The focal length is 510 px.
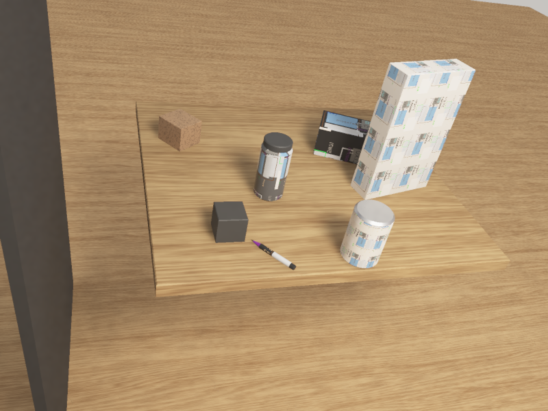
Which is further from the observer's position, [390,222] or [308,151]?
[308,151]

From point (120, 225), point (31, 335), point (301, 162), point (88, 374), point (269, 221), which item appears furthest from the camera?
point (120, 225)

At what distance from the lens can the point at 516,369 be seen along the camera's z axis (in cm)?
167.9

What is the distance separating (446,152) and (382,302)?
1.310 m

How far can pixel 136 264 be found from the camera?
5.773 ft

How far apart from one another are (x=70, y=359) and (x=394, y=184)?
1.009m

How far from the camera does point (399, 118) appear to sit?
1013 millimetres

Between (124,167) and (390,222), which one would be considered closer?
(390,222)

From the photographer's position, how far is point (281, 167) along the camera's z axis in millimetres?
1006

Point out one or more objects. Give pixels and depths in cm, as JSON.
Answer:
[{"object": "pen", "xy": [275, 255], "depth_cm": 92.1}, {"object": "jar", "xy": [272, 166], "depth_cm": 100.3}, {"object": "box", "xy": [409, 125], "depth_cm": 104.3}]

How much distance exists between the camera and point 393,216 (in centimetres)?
90.5

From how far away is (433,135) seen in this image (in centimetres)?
110.2

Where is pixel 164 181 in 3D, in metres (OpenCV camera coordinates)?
(-0.226, -0.049, 1.053)

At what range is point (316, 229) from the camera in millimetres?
1014

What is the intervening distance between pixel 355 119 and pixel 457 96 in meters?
0.269

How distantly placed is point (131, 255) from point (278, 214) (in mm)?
926

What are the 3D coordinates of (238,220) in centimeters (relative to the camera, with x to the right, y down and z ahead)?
(-6.3, 2.7, 91.1)

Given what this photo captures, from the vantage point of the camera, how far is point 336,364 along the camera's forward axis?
61.98 inches
